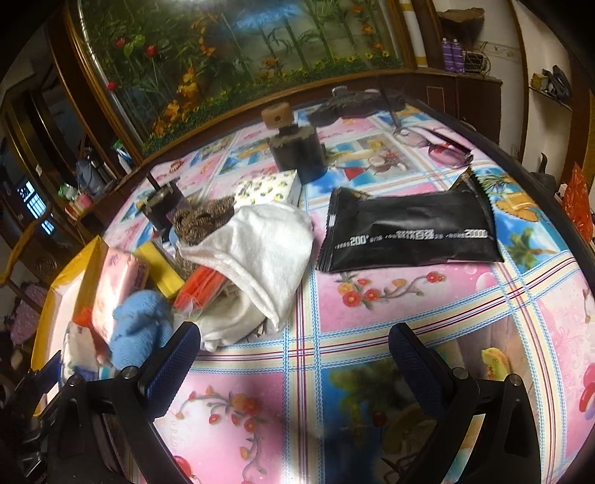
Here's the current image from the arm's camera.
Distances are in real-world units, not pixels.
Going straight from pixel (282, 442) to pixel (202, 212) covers 163 mm.
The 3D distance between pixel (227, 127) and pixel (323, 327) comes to 1311 mm.
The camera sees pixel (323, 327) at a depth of 141 mm.
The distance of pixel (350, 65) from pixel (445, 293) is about 1350 mm.
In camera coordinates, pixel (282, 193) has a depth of 211 mm.
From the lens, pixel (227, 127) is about 1115 mm away.
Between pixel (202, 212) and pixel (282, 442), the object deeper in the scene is pixel (202, 212).
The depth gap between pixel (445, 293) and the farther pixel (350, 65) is 775 mm.
